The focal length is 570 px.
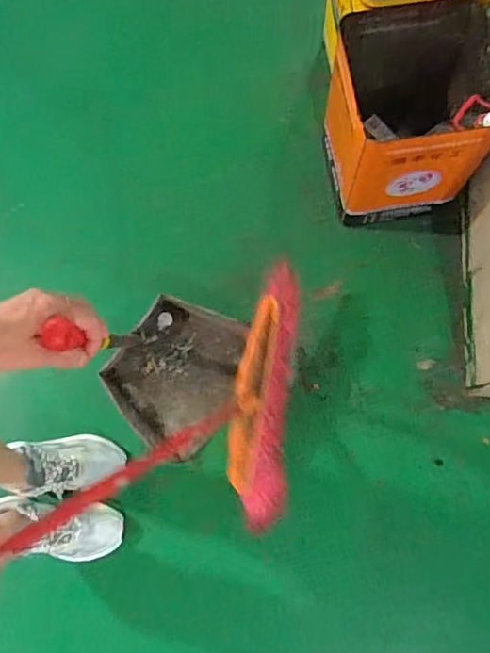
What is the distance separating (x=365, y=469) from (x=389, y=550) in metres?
0.15

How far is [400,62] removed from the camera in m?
0.96

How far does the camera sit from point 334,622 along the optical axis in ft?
3.44

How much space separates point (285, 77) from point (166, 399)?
2.111ft

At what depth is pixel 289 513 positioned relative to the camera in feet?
3.52

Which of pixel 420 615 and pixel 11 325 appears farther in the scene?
pixel 420 615

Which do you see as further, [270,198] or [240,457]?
[270,198]

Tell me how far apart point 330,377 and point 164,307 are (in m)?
0.35

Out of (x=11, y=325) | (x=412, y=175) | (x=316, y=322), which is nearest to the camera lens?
(x=11, y=325)

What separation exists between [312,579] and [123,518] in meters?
0.37

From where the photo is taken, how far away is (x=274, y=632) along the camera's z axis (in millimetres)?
1085

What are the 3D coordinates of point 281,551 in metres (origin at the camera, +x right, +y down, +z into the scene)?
(0.067, 0.414, 1.067)

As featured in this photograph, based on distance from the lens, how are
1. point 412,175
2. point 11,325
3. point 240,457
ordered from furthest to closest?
point 240,457 → point 412,175 → point 11,325

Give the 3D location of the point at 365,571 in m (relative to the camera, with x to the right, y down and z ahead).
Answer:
(0.219, 0.444, 1.049)

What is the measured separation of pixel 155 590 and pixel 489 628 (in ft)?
1.98

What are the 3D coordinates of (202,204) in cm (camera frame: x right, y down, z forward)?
(-8.9, -25.6, 117.9)

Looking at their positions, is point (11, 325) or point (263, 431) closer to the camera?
point (11, 325)

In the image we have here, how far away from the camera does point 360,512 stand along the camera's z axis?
1062 millimetres

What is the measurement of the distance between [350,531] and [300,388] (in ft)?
0.91

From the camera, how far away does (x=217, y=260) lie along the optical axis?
1.21 metres

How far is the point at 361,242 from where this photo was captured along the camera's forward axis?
1112mm

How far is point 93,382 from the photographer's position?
4.106 feet

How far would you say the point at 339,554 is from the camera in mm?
1059
